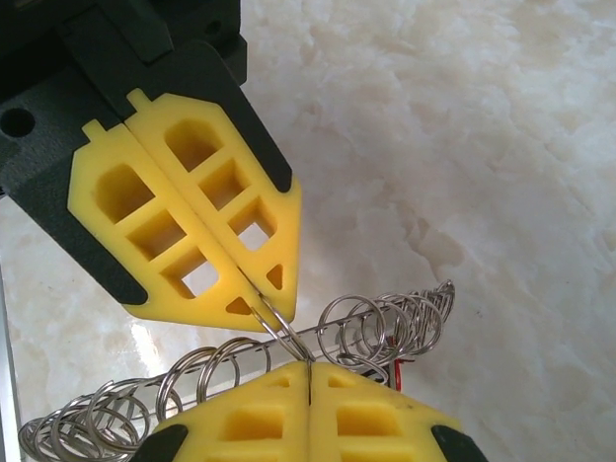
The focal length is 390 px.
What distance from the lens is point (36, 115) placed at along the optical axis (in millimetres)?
80

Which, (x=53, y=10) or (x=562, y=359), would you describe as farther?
(x=562, y=359)

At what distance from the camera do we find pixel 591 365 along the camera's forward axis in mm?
214

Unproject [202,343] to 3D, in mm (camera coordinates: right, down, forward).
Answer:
(-66, 70, 241)

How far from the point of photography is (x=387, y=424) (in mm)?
70

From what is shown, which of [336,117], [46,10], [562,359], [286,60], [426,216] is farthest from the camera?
[286,60]

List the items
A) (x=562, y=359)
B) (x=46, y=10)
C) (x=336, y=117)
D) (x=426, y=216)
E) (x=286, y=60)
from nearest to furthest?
(x=46, y=10)
(x=562, y=359)
(x=426, y=216)
(x=336, y=117)
(x=286, y=60)

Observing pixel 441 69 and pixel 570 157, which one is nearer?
pixel 570 157

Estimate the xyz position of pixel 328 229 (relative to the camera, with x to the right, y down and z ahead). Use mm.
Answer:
(14, -1, 268)

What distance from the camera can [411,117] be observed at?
0.993 ft

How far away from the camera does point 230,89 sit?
9.1 cm

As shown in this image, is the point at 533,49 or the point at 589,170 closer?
the point at 589,170

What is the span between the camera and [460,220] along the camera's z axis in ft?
0.856

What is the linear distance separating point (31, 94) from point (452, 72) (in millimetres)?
315

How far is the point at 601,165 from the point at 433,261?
14.1cm

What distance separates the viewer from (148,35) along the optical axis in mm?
84

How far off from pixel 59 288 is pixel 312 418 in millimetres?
266

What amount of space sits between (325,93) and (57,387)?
284mm

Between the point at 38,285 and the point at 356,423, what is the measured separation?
281 millimetres

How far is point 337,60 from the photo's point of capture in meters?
0.338

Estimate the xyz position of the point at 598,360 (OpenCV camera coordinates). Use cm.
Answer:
(16.4, 7.3, 21.5)

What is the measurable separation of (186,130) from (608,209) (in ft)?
0.918

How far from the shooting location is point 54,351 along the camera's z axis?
0.813ft
